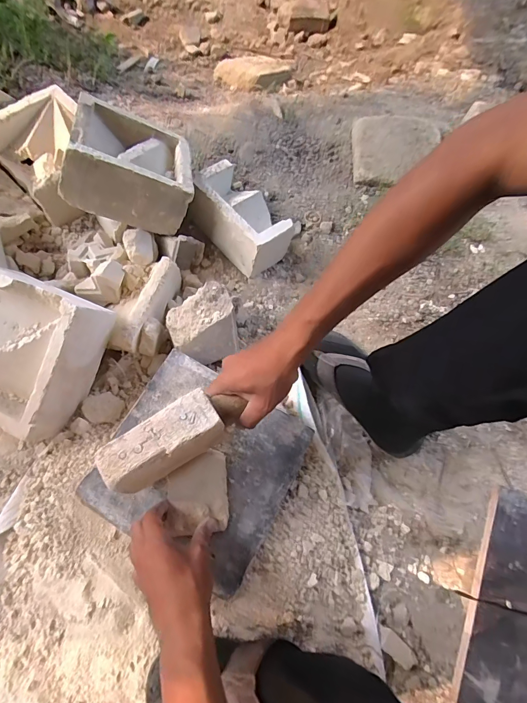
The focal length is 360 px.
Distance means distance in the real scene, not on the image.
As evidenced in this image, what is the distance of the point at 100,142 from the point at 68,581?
26.15 inches

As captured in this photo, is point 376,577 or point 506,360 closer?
point 506,360

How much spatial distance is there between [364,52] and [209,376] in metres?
1.54

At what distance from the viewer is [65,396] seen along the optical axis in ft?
1.67

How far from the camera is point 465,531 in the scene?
0.59 m

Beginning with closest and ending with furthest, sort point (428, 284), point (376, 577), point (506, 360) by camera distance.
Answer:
point (506, 360)
point (376, 577)
point (428, 284)

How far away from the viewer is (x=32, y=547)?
1.463ft

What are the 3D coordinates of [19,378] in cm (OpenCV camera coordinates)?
(-35.7, 3.9, 50.5)

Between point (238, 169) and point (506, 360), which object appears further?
point (238, 169)

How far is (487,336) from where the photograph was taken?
1.015 ft

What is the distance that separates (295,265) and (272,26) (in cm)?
135.1

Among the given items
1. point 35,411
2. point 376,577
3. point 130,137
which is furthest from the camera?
point 130,137

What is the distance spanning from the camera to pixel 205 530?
0.44m

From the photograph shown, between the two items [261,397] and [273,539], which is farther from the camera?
[273,539]

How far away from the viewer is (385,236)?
0.34 metres

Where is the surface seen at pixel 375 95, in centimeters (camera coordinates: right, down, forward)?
(30.9, -71.8, 102.1)

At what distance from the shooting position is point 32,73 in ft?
2.61

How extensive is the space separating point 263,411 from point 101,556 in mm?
277

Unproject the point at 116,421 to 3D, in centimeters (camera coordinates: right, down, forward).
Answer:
(-23.0, 10.9, 54.7)

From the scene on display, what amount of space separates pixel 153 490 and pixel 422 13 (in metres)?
1.82

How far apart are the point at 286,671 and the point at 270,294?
550 millimetres

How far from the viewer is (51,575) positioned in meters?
0.43

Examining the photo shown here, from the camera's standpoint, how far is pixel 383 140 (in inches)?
33.31
